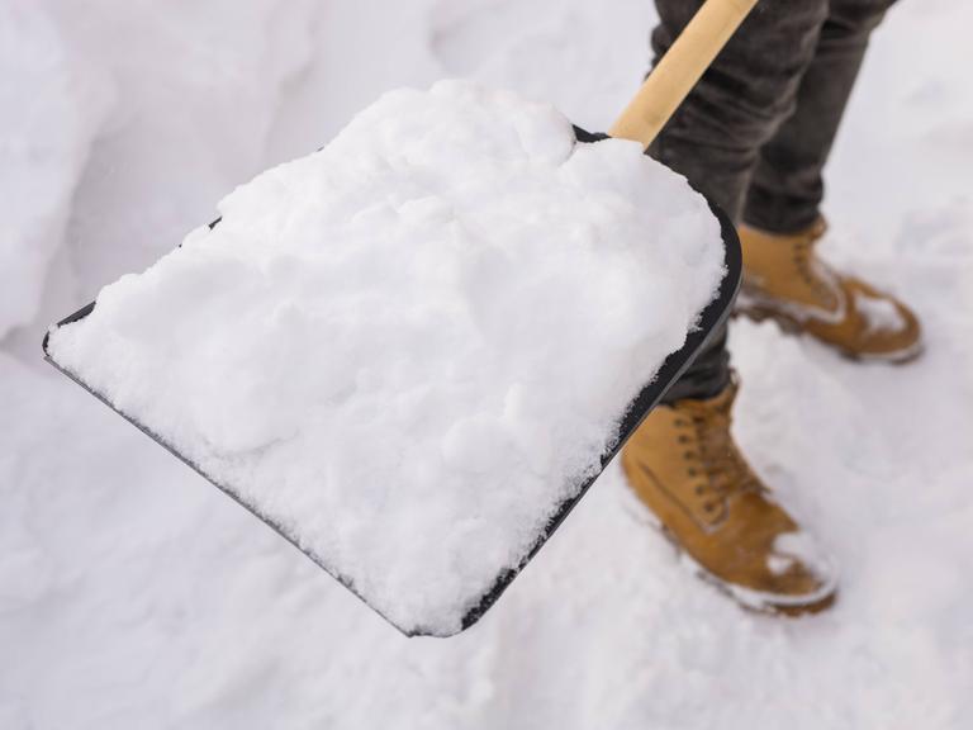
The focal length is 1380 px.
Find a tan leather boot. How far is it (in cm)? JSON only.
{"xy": [724, 508], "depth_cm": 143.7}
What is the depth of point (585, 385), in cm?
102.9
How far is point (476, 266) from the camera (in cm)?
105.5
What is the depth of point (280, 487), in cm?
101.3
